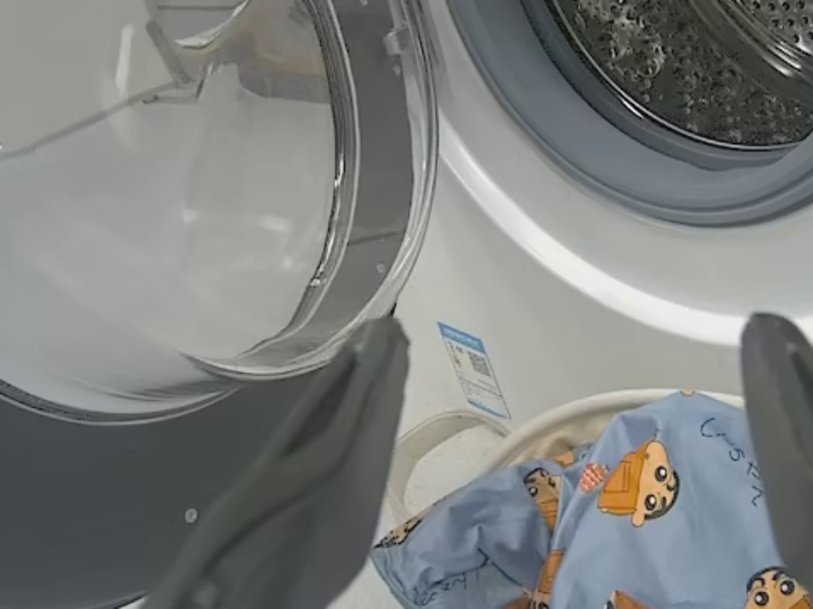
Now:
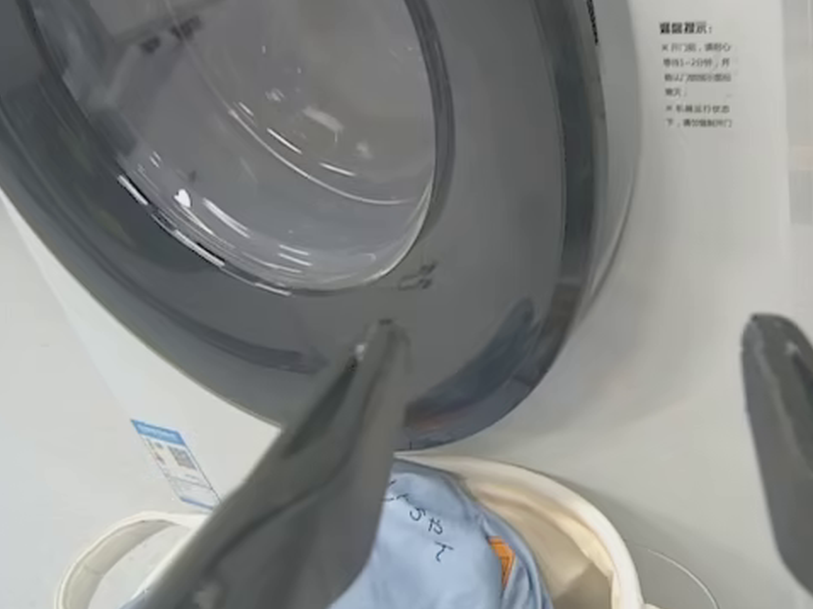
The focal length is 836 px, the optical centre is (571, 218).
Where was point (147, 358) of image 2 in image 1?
[462, 262]
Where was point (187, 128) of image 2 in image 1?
[535, 45]
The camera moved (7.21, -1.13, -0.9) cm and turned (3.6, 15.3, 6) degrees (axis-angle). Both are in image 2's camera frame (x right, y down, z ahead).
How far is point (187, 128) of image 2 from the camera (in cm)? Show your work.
Same point in image 1: (535, 45)
Lens distortion: small
Corrected for the turn = (535, 45) rotated by (-3.6, -15.3, -6) degrees = (289, 109)
Shift in x = 289 − 187 = 102 px
Pixels from centre = 289 − 571 = -282 px
Depth = (focal length × move right − pixels from centre × move ahead) ÷ shift = (836 × 7.21 − (-282) × (-0.9)) ÷ 102 = (6027.56 − 253.8) ÷ 102 = 5773.76 ÷ 102 = 56.6 cm
